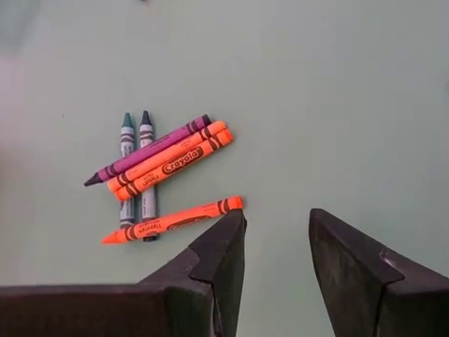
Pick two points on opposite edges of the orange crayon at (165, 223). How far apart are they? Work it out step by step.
Physical span: about 9.1 cm
Edges: (102, 242), (242, 202)
Span in pixels = sqrt((242 - 102)^2 + (242 - 202)^2) = 146 px
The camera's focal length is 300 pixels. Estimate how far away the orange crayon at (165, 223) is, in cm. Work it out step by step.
Distance from the camera = focal length * physical span / span in pixels = 300 * 9.1 / 146 = 18.7 cm
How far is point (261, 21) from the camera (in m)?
0.22
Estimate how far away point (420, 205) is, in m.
0.15
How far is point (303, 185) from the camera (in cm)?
17.4
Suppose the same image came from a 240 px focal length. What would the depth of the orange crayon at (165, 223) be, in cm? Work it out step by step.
Distance from the camera = focal length * physical span / span in pixels = 240 * 9.1 / 146 = 15.0 cm
